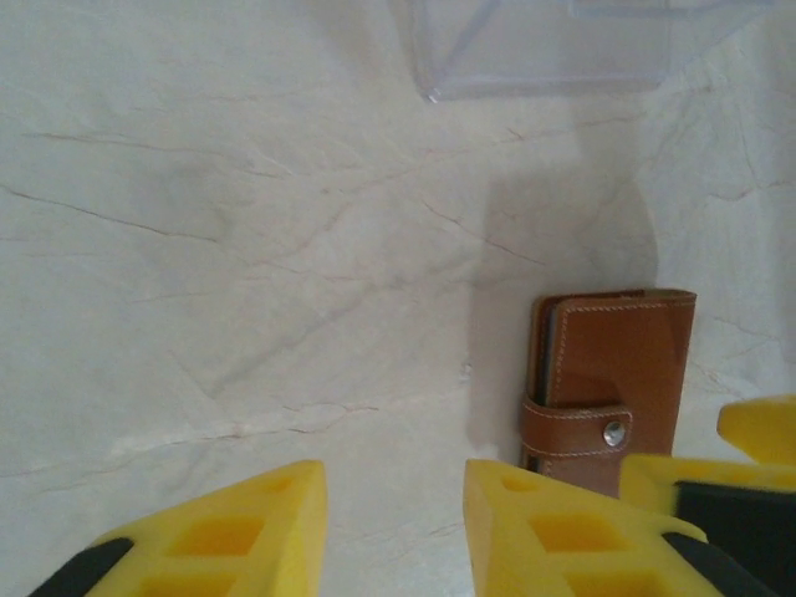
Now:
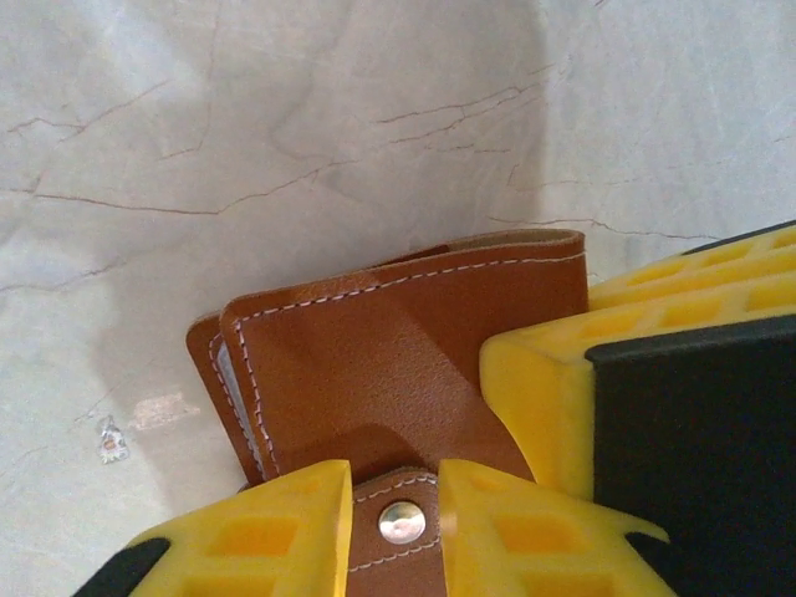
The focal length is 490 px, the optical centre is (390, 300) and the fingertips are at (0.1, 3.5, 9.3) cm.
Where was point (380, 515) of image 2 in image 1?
[605, 426]
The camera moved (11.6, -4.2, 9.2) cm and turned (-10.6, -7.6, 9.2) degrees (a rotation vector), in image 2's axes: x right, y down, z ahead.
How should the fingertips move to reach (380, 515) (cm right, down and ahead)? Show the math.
In image 1: (605, 426)
Lens distortion: small
Without the rotation = (605, 426) rotated by (10.6, 7.6, -9.2) degrees = (693, 296)
Shift in x = 693 − 380 = 313 px
Pixels from centre = 693 − 390 = 303 px
Depth = (focal length × move right − pixels from centre × move ahead) ÷ shift = (490 × 11.6 − 303 × 9.2) ÷ 313 = (5684 − 2787.6) ÷ 313 = 2896.4 ÷ 313 = 9.3 cm
Right of the camera = (x − centre x) × depth ÷ focal length = (380 − 390) × 9.3 ÷ 490 = -0.2 cm
Down from the camera = (y − centre y) × depth ÷ focal length = (515 − 300) × 9.3 ÷ 490 = 4.1 cm
From the fingertips = (right, down, depth) − fingertips = (-0.2, 4.1, 9.3) − (0.1, 3.5, 9.3) = (-0.3, 0.6, 0.0) cm
Would closing now pinch that exact spot? yes
